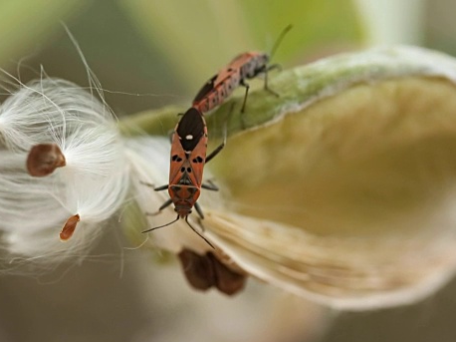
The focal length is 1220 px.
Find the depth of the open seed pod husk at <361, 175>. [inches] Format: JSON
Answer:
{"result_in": 6.3}
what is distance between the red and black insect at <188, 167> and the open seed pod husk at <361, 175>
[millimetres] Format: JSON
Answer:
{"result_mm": 37}
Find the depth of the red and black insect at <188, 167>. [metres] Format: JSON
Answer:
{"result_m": 0.129}
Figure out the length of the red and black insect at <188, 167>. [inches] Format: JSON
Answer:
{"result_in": 0.5}
